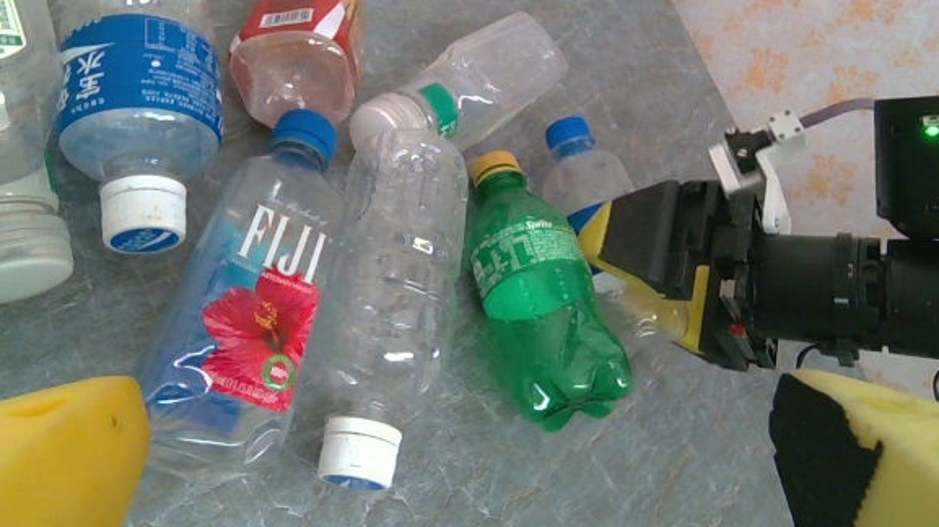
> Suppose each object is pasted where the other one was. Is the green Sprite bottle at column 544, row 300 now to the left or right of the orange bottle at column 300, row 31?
left
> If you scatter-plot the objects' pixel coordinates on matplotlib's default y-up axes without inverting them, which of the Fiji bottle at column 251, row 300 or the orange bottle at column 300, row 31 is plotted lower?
the orange bottle
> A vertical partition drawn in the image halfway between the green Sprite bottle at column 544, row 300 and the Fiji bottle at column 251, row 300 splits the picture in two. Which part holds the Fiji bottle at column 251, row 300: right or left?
left
